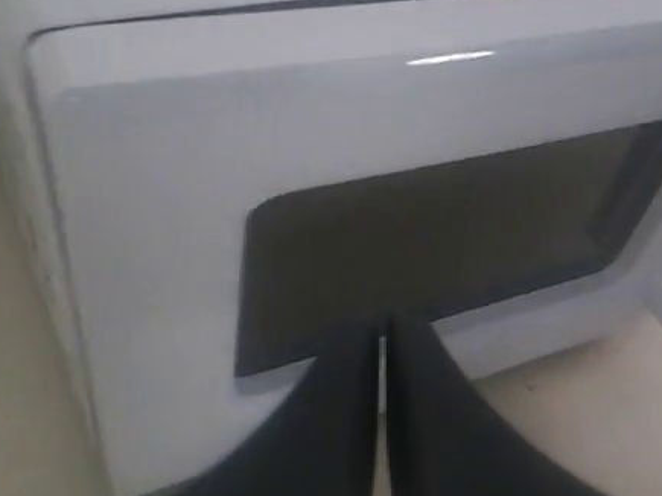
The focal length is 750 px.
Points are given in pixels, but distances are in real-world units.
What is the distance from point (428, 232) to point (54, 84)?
0.183 metres

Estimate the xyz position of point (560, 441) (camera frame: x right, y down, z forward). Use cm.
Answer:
(13.6, 11.5, 44.5)

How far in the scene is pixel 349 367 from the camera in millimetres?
95

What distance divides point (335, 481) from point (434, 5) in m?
0.190

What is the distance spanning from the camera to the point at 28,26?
0.204 metres

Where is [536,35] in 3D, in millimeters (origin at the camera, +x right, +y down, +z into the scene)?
(66, -68, 233)

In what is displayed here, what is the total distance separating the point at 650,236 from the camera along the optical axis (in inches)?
16.50

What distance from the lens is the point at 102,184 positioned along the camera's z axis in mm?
212

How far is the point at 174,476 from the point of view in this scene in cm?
37.5

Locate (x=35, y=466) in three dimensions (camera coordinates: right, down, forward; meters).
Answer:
(-0.148, 0.110, 0.404)

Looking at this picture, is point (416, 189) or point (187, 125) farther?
point (416, 189)

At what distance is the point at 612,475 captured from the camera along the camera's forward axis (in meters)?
0.434

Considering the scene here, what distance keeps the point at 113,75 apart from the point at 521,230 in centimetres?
23.5

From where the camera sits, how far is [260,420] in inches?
14.50

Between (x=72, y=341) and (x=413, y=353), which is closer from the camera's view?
(x=413, y=353)

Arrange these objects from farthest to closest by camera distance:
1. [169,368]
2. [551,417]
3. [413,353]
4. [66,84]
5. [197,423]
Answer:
[551,417] > [197,423] > [169,368] > [66,84] > [413,353]

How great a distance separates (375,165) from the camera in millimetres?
248

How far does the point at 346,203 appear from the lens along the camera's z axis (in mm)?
287

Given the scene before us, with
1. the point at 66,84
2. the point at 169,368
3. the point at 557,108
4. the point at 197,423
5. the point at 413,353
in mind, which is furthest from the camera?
the point at 197,423

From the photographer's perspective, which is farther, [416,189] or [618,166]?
[618,166]

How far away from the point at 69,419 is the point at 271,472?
0.383m

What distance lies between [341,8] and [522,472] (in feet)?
0.586

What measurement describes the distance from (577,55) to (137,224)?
15.4 centimetres
